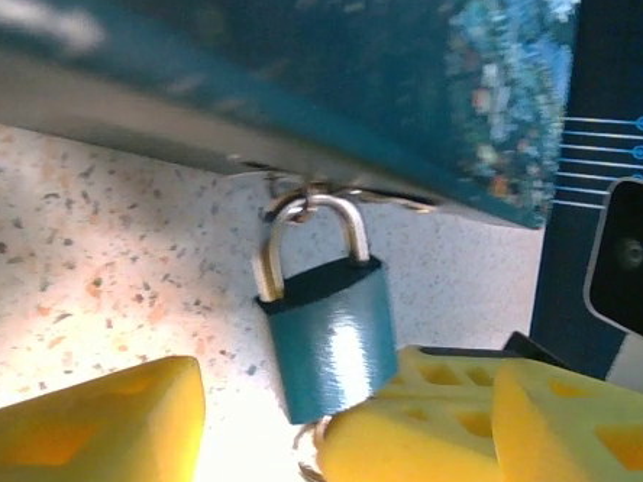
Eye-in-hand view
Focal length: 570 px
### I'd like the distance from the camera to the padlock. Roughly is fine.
Roughly 4 inches

